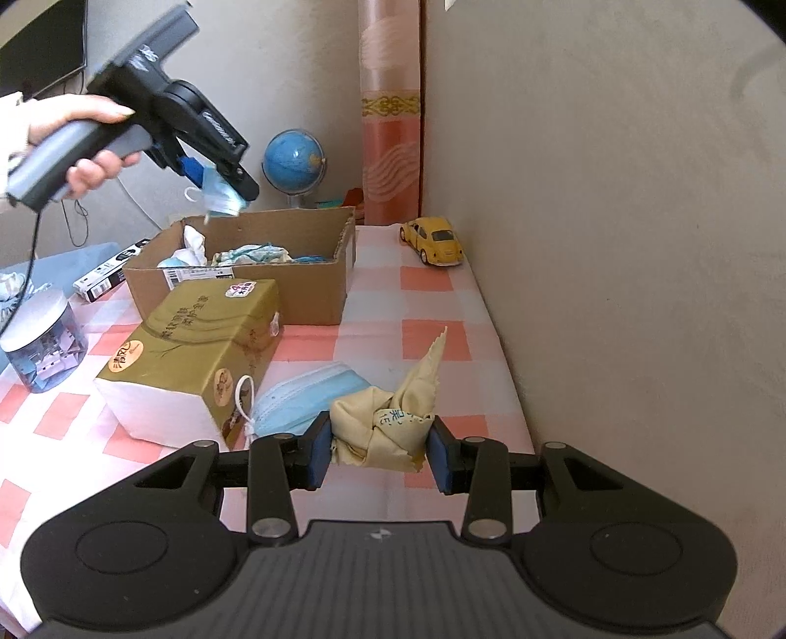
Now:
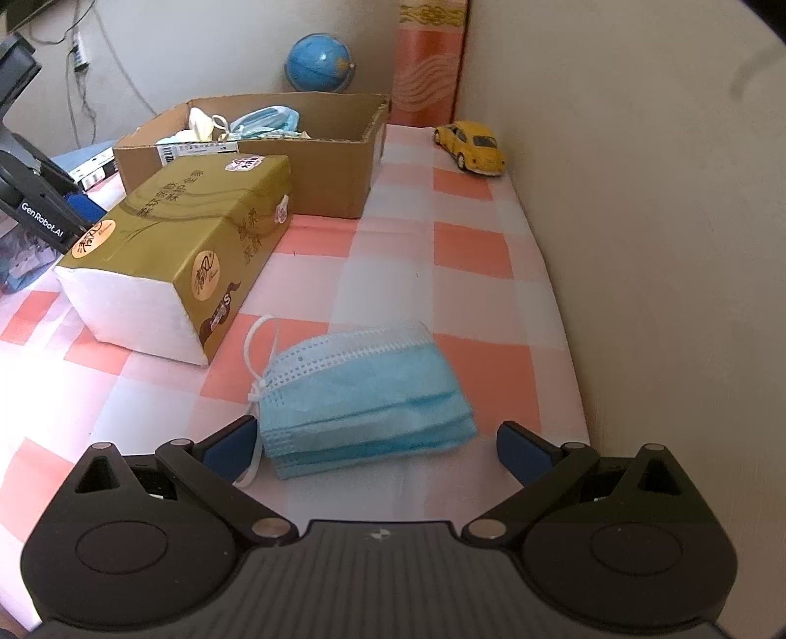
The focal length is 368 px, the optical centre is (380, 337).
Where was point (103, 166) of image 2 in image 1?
[109, 276]
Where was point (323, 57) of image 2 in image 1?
[296, 154]
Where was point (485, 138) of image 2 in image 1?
[443, 232]
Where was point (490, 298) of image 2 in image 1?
[450, 381]
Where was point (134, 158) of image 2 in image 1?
[143, 279]
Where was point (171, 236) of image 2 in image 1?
[193, 357]
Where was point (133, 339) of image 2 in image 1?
[165, 437]
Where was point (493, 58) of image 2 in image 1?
[447, 147]
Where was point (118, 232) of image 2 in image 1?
[147, 352]
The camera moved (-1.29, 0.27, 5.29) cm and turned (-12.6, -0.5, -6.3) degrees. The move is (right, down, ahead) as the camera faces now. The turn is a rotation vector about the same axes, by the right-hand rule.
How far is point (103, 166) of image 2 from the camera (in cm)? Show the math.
Match in image 1: (109, 276)
Lens distortion: too large to triangulate
Estimated depth ≈ 32.7 cm
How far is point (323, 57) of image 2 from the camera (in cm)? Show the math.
Match in image 1: (296, 154)
Lens distortion: too large to triangulate
Estimated depth ≈ 80.6 cm
